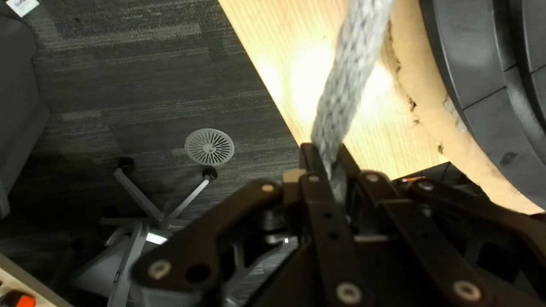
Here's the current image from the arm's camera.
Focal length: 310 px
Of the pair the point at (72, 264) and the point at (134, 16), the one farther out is the point at (72, 264).
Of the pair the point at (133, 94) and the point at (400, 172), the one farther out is the point at (133, 94).
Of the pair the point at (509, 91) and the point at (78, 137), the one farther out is the point at (78, 137).
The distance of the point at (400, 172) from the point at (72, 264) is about 2.07 m.
